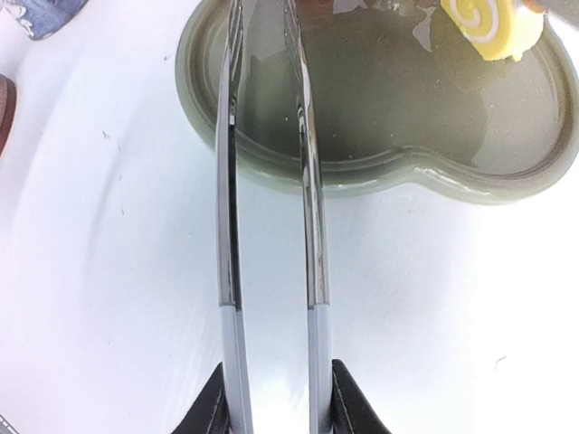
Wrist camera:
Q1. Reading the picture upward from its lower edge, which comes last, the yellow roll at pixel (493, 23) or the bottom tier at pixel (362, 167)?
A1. the yellow roll

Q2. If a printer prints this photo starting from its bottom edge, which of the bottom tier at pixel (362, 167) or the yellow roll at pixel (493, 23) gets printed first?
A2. the bottom tier

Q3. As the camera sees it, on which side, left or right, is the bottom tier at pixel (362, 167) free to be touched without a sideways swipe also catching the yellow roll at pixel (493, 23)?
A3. left

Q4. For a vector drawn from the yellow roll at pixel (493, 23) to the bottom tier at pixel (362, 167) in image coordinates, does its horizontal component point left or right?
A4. left

